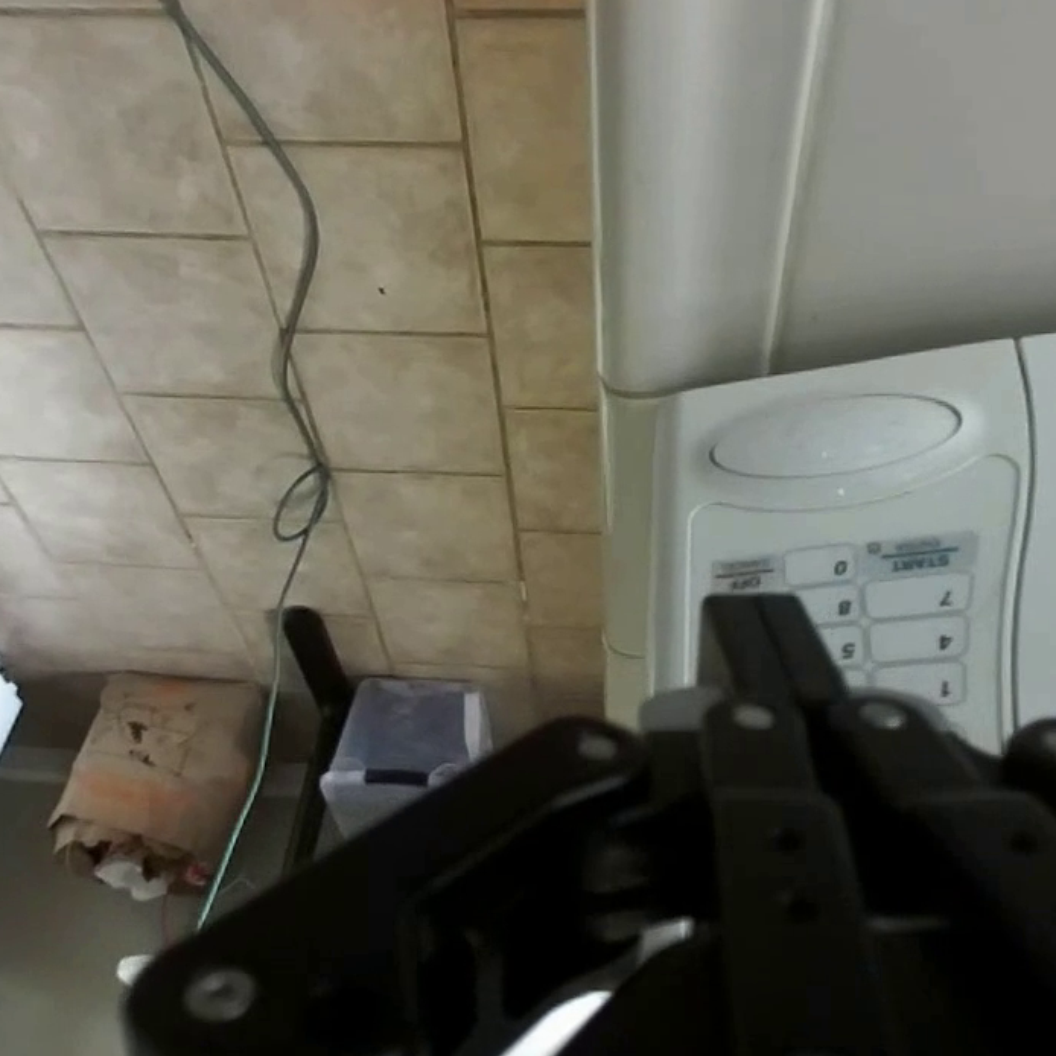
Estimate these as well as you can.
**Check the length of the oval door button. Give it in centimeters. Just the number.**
6.3

